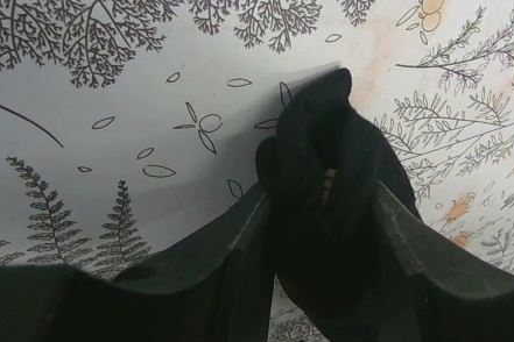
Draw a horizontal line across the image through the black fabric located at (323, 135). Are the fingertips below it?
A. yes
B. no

A.

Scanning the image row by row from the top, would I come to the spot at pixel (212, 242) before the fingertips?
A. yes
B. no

B.

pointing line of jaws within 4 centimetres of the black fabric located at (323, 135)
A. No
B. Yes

B.

